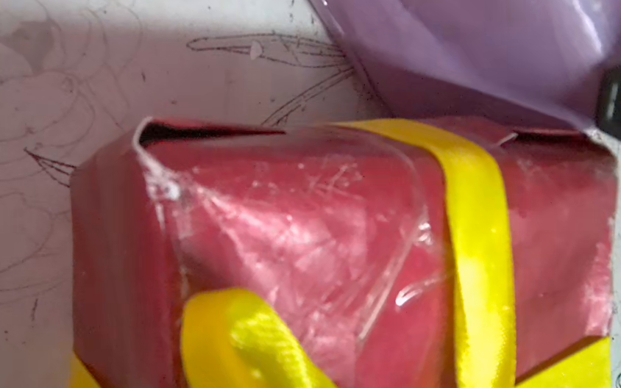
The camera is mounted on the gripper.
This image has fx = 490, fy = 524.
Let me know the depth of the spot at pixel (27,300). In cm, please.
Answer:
12.4 centimetres
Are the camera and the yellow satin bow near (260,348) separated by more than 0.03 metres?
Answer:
Yes
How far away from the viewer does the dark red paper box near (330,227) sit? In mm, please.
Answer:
86 millimetres
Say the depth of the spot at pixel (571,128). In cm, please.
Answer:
14.3 centimetres
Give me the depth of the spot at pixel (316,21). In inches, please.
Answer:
6.9 inches
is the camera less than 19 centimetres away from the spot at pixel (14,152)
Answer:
Yes
